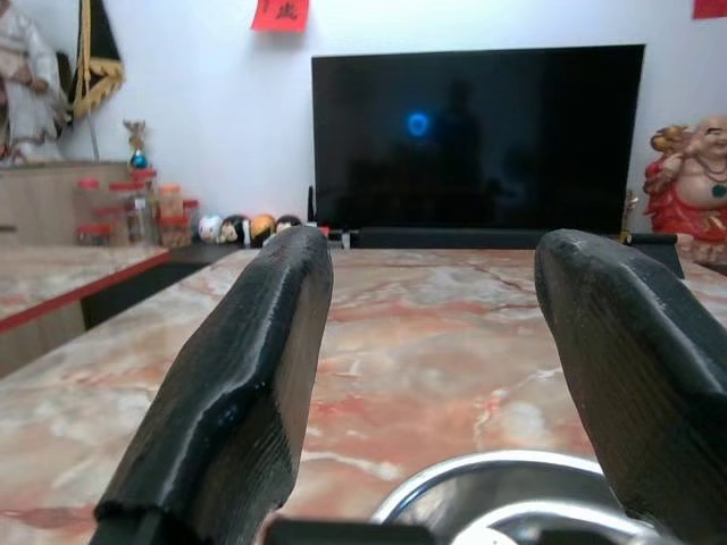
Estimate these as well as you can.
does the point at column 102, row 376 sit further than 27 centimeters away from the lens Yes.
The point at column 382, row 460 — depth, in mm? The camera is 315 millimeters from the point at column 382, row 460.
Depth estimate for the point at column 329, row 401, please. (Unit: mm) Around 393 millimeters.
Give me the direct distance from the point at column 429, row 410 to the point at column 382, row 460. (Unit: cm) It comes to 7.4 centimeters.
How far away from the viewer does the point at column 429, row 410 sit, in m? 0.374 meters from the camera.
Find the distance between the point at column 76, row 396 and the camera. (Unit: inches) 16.3 inches, roughly.
